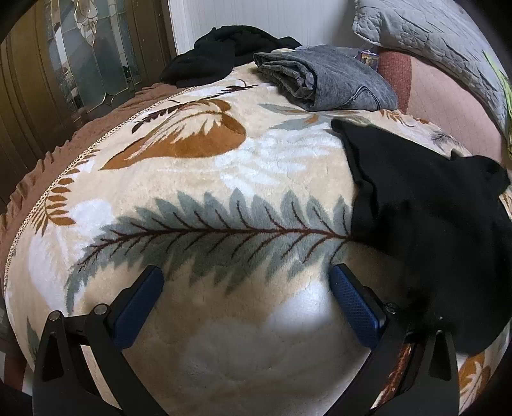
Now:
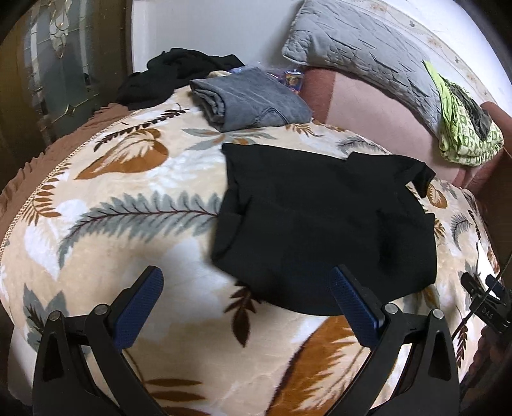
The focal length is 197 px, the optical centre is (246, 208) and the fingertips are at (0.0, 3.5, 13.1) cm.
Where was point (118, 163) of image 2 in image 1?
[167, 143]
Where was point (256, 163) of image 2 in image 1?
[380, 152]
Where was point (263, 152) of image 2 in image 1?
[382, 138]
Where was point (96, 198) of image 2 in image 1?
[129, 199]
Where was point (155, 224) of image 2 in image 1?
[244, 254]
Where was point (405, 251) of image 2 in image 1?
out of view
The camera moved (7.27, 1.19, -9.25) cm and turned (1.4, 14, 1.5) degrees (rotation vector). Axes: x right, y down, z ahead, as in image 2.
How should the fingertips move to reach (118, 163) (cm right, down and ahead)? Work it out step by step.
Match in image 1: (167, 143)
Lens distortion: too large to triangulate
Depth ≈ 23.6 cm
Right of the camera ≈ -18.5 cm
Down from the camera ≈ -6.6 cm
Offset = (right, down, depth) − fingertips = (-18.5, -6.6, 23.6) − (0.0, 3.5, 13.1) = (-18.5, -10.1, 10.5) cm
Between the fingers? no
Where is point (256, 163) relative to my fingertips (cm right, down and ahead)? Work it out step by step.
Match in image 1: (380, 152)
Lens distortion: too large to triangulate
Depth ≈ 27.1 cm
Right of the camera ≈ 1.4 cm
Down from the camera ≈ -6.4 cm
Offset = (right, down, depth) − fingertips = (1.4, -6.4, 27.1) − (0.0, 3.5, 13.1) = (1.4, -9.9, 14.0) cm
Between the fingers? no
